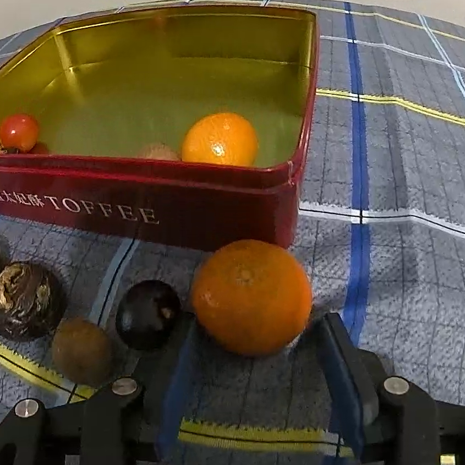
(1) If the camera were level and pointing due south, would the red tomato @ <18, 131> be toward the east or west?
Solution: east
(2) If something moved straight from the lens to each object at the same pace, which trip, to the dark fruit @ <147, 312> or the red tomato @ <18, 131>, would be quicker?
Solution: the dark fruit
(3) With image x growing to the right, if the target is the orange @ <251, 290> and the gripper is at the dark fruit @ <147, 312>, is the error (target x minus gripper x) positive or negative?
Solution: positive
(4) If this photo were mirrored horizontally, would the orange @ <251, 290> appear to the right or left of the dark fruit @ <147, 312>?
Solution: left
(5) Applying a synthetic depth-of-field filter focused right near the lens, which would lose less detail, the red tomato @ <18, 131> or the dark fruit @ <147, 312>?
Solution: the dark fruit
